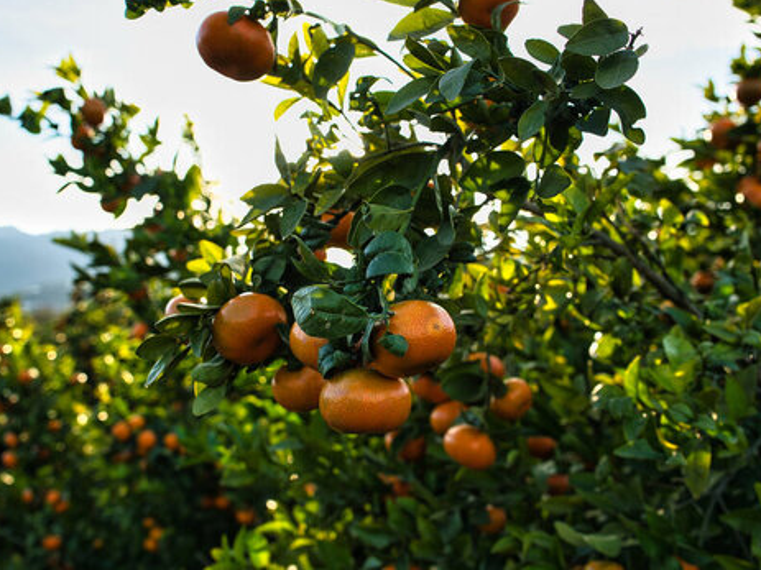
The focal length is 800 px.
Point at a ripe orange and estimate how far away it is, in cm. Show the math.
Pixel: (365, 403)
Edges: (319, 401), (410, 403)
Apparent span = sqrt((410 - 319)^2 + (403 - 401)^2) = 91 px
Physical span ≈ 6.3 cm
Depth = focal length * physical span / apparent span = 800 * 6.3 / 91 = 55.4 cm
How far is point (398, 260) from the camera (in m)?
0.523
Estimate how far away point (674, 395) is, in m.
0.895
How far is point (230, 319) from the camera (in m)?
0.597
